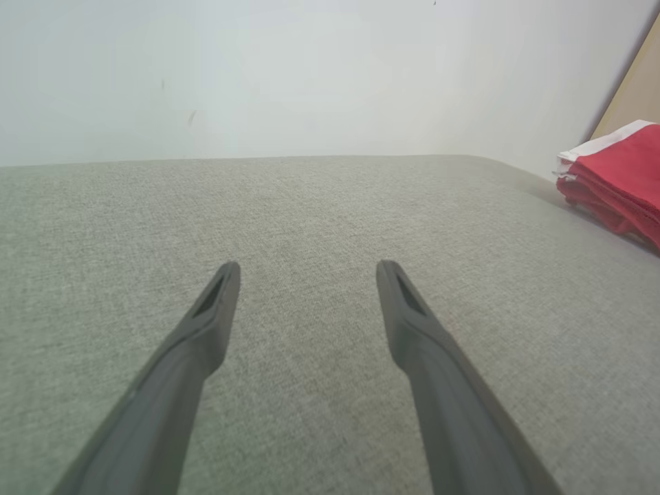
pixel column 350, row 344 or pixel column 216, row 58 nearer to camera
Return JSON.
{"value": "pixel column 350, row 344"}
How far away from the viewer does pixel column 618, row 460 sit? Report lengths in inches. Return JSON.
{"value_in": 4.7}
How far back from the lens is pixel column 252, row 38? Report lengths in inches. Return JSON.
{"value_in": 16.8}
